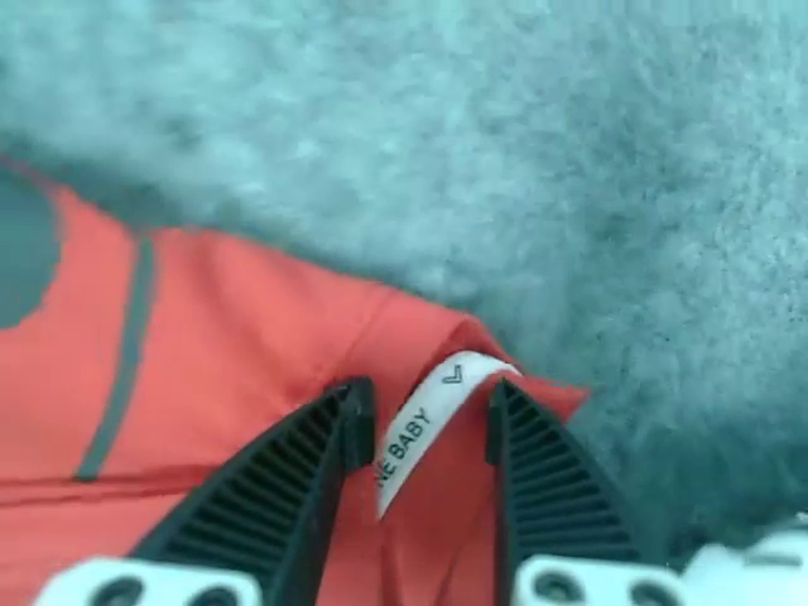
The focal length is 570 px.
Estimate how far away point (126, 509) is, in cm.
12.6
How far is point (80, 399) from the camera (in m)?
0.125
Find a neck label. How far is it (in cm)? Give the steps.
Pixel: (423, 423)
Edges: (376, 476), (488, 356)
Size in pixels = √((488 − 376)² + (476 − 356)²) = 164 px
Actual size ≈ 3.9 cm
Depth = focal length × actual size / size in pixels = 570 × 3.9 / 164 = 13.6 cm
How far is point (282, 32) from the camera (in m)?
0.140
